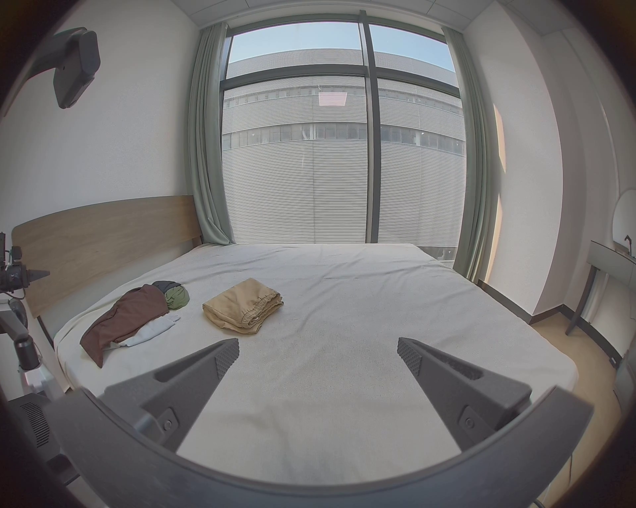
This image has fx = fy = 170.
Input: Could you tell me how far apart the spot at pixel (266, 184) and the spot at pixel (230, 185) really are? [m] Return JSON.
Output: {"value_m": 0.360}
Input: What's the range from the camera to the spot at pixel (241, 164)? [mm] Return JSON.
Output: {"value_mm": 1398}
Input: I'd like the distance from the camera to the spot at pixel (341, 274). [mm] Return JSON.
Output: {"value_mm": 851}
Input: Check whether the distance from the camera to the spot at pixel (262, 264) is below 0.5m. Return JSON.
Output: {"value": false}
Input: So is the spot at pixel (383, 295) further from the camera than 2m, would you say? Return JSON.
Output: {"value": false}
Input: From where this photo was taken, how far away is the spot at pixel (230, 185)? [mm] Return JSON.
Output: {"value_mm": 1447}
